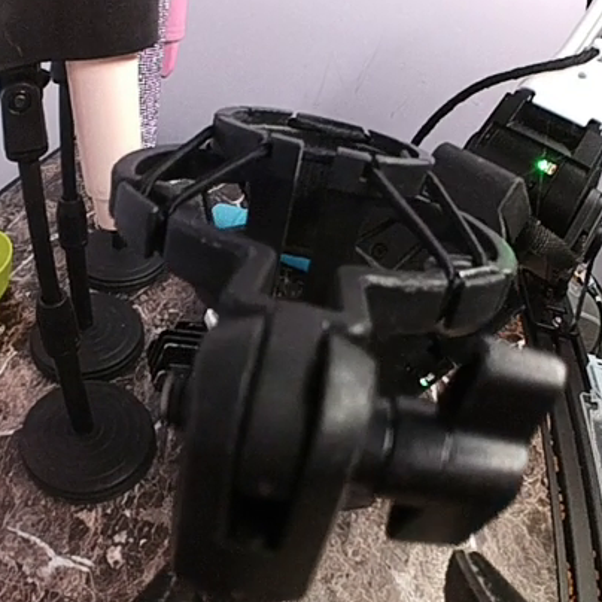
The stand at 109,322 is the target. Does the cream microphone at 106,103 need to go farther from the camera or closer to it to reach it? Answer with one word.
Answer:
farther
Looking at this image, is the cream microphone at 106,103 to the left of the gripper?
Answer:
Yes
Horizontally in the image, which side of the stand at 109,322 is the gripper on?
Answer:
right
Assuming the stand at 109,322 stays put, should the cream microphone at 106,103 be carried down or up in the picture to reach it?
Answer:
down
